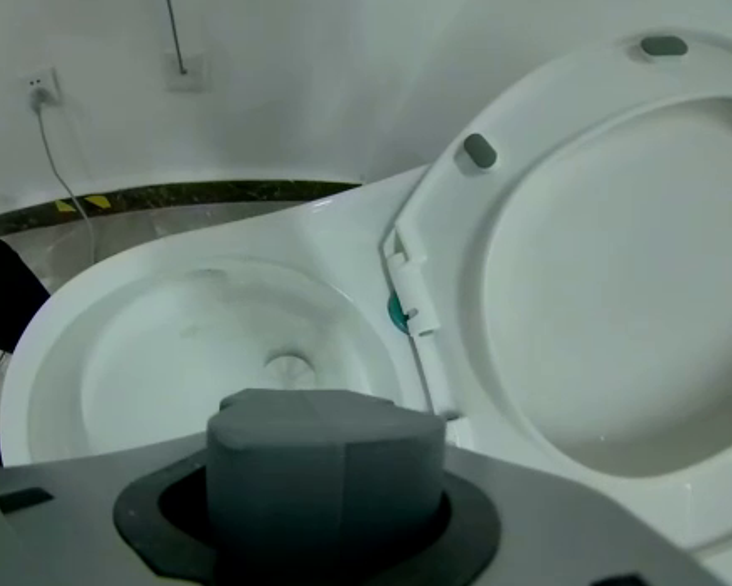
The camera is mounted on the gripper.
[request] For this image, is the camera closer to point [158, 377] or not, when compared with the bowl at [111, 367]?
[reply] Nope.
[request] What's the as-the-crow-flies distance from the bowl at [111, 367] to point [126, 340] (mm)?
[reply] 36mm
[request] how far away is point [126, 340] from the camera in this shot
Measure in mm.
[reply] 196mm.
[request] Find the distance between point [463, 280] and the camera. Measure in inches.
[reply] It's 8.9in away.
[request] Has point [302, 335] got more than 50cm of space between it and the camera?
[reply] Nope.
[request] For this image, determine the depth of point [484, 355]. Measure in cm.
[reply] Its depth is about 20.1cm.
